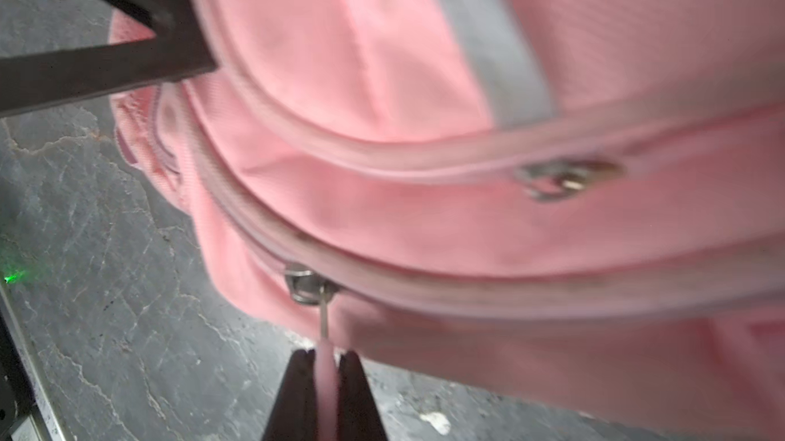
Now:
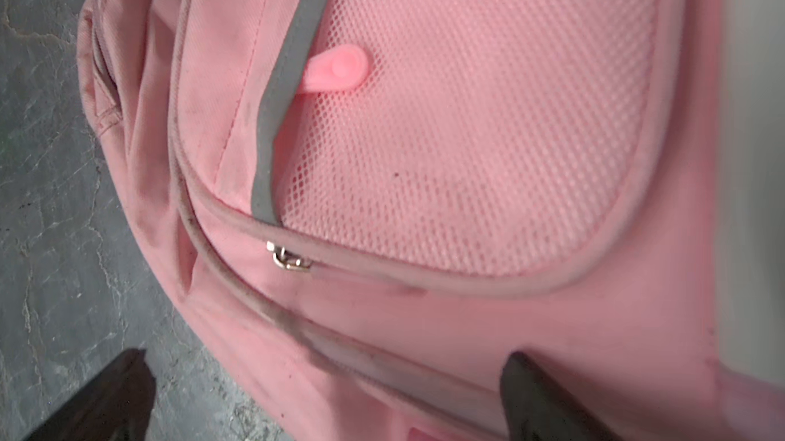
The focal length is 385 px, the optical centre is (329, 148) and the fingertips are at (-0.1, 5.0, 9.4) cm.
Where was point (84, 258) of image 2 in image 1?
[188, 326]
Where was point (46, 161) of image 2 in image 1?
[111, 255]
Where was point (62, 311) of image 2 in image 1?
[188, 384]
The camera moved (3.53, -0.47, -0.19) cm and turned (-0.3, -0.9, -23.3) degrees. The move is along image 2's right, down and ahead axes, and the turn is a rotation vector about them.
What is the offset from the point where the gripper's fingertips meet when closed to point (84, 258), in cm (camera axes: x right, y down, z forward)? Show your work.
Same point in image 1: (188, 326)
Lens distortion: small, but non-square pixels can throw off triangulation
Depth by eye ≈ 22.8 cm
Right of the camera ≈ -14.5 cm
Down from the camera ≈ 6.1 cm
From the fingertips = (right, down, depth) - fingertips = (-14.5, 6.1, 22.8) - (-0.1, 5.0, 9.4) = (-14.4, 1.1, 13.4) cm
Would closing now pinch that exact spot? no
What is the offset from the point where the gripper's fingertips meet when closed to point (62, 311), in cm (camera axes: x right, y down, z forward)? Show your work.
Same point in image 1: (188, 384)
Lens distortion: small, but non-square pixels can throw off triangulation
Depth by eye ≈ 22.4 cm
Right of the camera ≈ -15.5 cm
Down from the camera ≈ 8.9 cm
From the fingertips = (right, down, depth) - fingertips = (-15.5, 8.9, 22.4) - (-0.1, 5.0, 9.4) = (-15.4, 3.9, 13.0) cm
Would closing now pinch that exact spot? no
